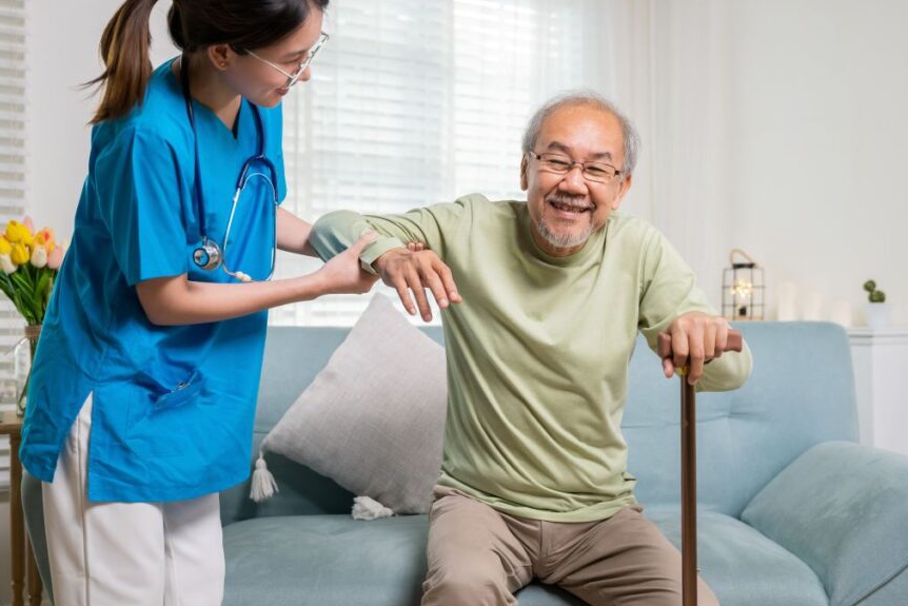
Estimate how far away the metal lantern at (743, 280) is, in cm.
385.7
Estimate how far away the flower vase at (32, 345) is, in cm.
247.7
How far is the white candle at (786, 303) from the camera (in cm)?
368.9
